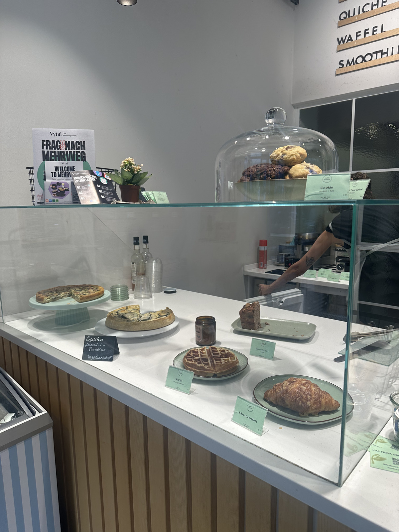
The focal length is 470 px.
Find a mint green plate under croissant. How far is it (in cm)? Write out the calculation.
Location: (296, 415)
Edges: (254, 393), (352, 409)
Apparent span = sqrt((352 - 254)**2 + (409 - 393)**2) = 99 px
Actual span ~ 23.7 cm
Distance from the camera = focal length * actual span / apparent span = 470 * 23.7 / 99 = 112.5 cm
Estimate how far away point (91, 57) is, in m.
2.440
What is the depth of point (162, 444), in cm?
122.1
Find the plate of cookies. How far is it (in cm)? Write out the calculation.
Location: (279, 175)
Edges: (240, 190), (316, 165)
Apparent span = sqrt((316 - 240)**2 + (190 - 165)**2) = 80 px
Actual span ~ 21.7 cm
Distance from the camera = focal length * actual span / apparent span = 470 * 21.7 / 80 = 127.5 cm
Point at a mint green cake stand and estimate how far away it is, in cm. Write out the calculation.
Location: (69, 309)
Edges: (29, 306), (110, 298)
Apparent span = sqrt((110 - 29)**2 + (306 - 298)**2) = 81 px
Actual span ~ 32.2 cm
Distance from the camera = focal length * actual span / apparent span = 470 * 32.2 / 81 = 186.8 cm
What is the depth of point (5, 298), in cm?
193.2
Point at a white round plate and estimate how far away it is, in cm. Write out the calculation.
Location: (132, 334)
Edges: (96, 330), (176, 327)
Apparent span = sqrt((176 - 96)**2 + (330 - 327)**2) = 80 px
Actual span ~ 27.6 cm
Distance from the camera = focal length * actual span / apparent span = 470 * 27.6 / 80 = 162.2 cm
